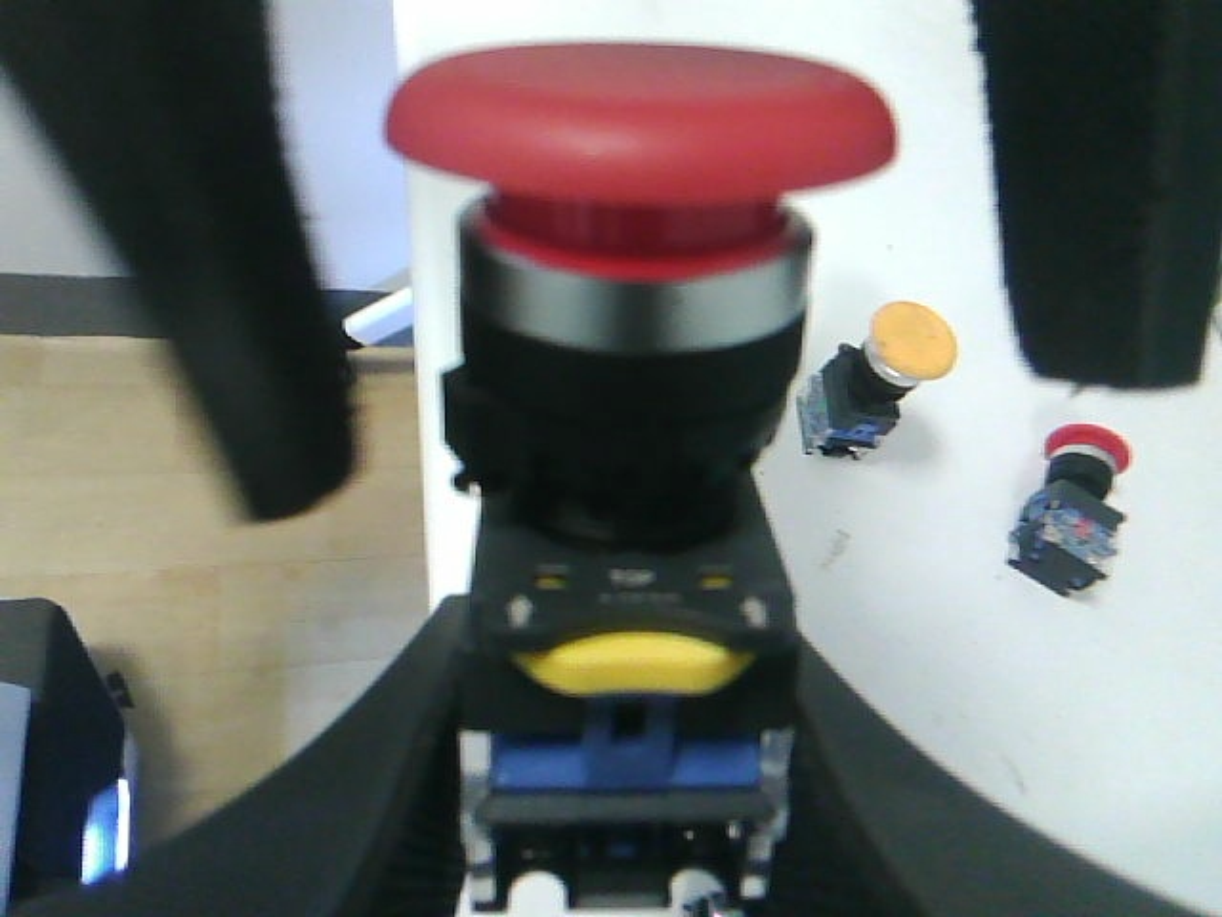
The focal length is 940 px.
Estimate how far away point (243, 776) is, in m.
1.001
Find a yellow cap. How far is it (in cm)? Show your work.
Pixel: (913, 339)
Endpoints: (871, 340), (955, 340)
Size in the image = 955 - 871 = 84 px
Actual size: about 3.5 cm
Distance from the camera = focal length * actual size / size in the image = 940 * 3.5 / 84 = 39.2 cm
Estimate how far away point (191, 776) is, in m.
0.989
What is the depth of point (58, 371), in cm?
118.8
